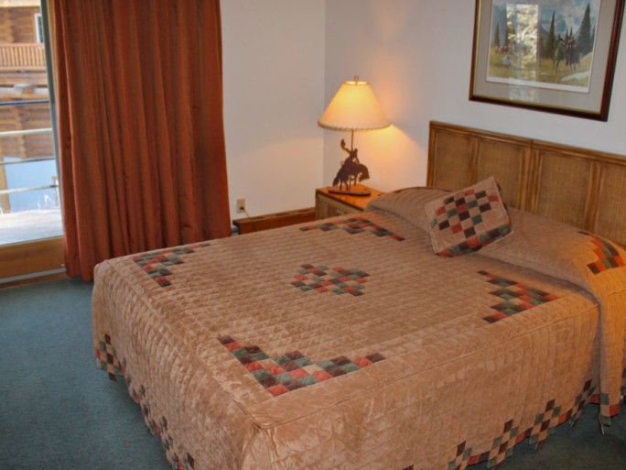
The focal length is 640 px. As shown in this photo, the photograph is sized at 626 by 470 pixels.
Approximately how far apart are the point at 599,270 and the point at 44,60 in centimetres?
331

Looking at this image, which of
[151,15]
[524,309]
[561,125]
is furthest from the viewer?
[151,15]

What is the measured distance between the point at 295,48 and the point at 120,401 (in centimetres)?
284

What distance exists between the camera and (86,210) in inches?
158

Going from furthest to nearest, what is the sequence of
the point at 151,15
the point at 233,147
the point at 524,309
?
1. the point at 233,147
2. the point at 151,15
3. the point at 524,309

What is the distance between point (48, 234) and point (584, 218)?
325 cm

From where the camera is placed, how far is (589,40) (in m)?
3.00

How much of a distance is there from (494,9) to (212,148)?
2.00m

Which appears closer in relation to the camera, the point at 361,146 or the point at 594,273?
the point at 594,273

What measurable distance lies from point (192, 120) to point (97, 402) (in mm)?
2078

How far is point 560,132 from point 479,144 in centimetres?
49

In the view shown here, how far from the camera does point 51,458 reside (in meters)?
2.53

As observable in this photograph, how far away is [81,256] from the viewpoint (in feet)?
13.3

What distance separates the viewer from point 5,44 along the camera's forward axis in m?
3.78

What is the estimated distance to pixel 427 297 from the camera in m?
2.60

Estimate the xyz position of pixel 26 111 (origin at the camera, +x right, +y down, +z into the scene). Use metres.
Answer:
(-1.79, -0.77, 3.96)

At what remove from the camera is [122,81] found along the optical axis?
3.92 meters

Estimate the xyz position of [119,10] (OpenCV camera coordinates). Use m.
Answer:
(-1.15, -1.34, 3.80)

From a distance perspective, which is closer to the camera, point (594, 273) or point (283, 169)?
point (594, 273)

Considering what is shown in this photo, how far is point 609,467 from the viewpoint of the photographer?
254 centimetres

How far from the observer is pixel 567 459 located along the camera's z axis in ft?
8.45

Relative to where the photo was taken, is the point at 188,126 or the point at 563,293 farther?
the point at 188,126

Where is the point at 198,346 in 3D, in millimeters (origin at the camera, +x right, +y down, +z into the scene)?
(-395, 384, 2204)
